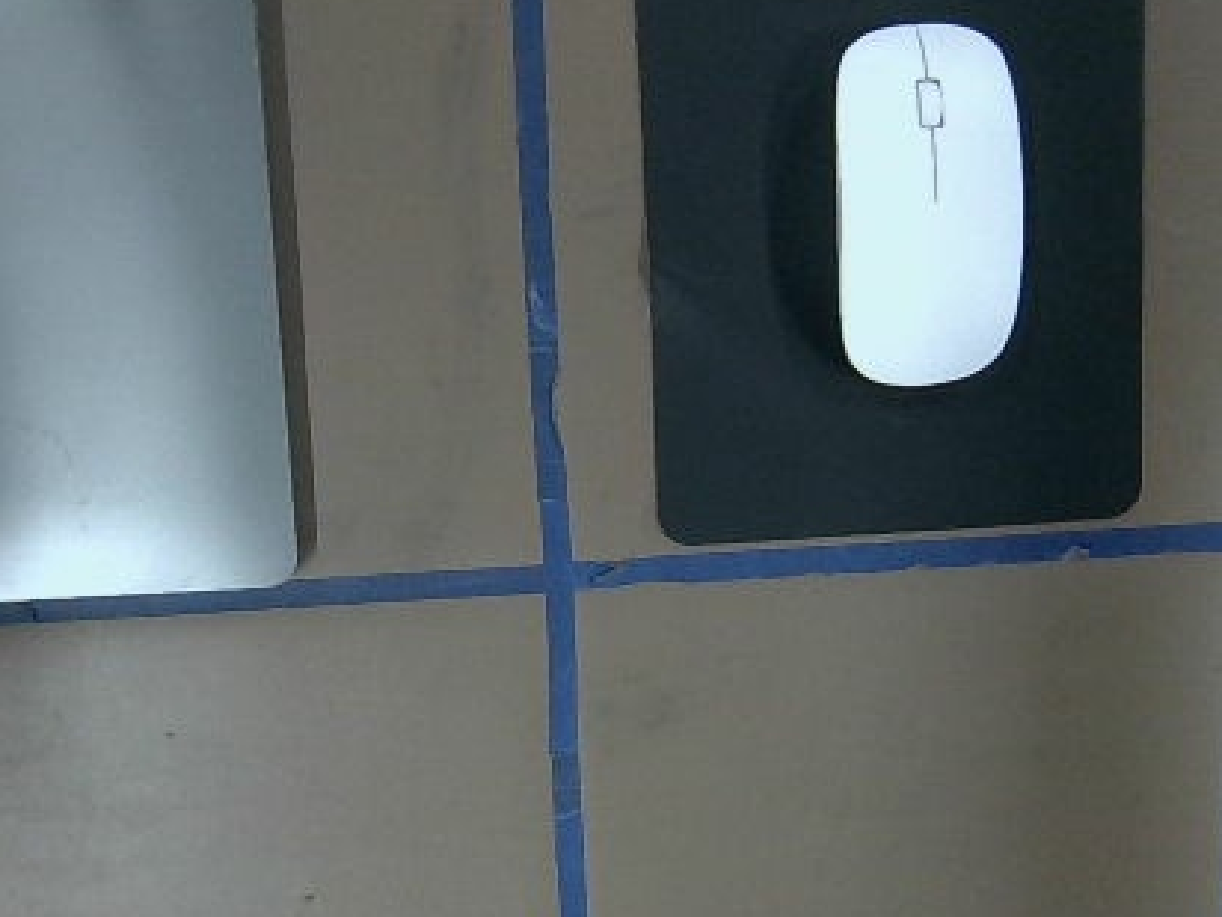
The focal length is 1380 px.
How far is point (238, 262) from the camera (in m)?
0.443
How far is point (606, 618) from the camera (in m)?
0.471
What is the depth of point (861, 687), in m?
0.477
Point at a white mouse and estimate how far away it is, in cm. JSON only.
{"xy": [929, 173], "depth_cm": 42.5}
